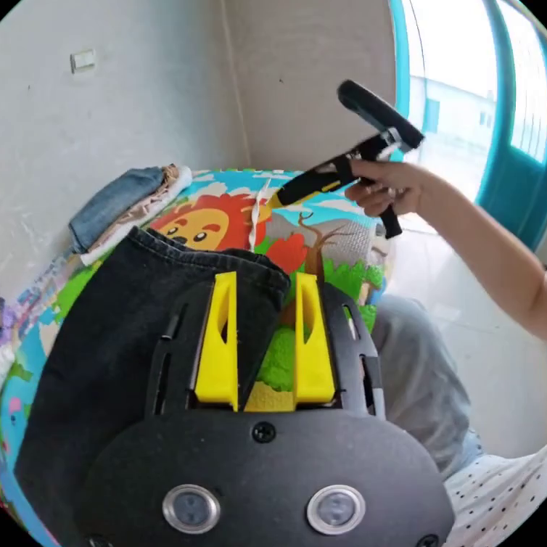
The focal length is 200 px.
Estimate the distance from the camera to the spot at pixel <347, 275>.
A. 29.6 cm
B. 52.1 cm
Answer: A.
Give the 3D distance separating the spot at pixel <323, 98> and the spot at pixel <128, 166>.
A. 124.7 cm
B. 75.6 cm
C. 45.8 cm
D. 205.7 cm
Answer: A.
is the spot at pixel <323, 98> closer than 61 cm to the camera
A. Yes
B. No
Answer: B.
Which is the more distant of the spot at pixel <379, 277> and the spot at pixel <397, 172>?
A. the spot at pixel <379, 277>
B. the spot at pixel <397, 172>
Answer: A.
What's the camera depth reading for the spot at pixel <200, 322>?
A. 2.2 cm
B. 4.3 cm
C. 8.4 cm
D. 1.1 cm
Answer: C.
What is the distance between the spot at pixel <379, 277> and the spot at pixel <200, 322>, measured point to point?
A. 28.3 cm
B. 62.4 cm
C. 42.0 cm
D. 19.1 cm
Answer: A.
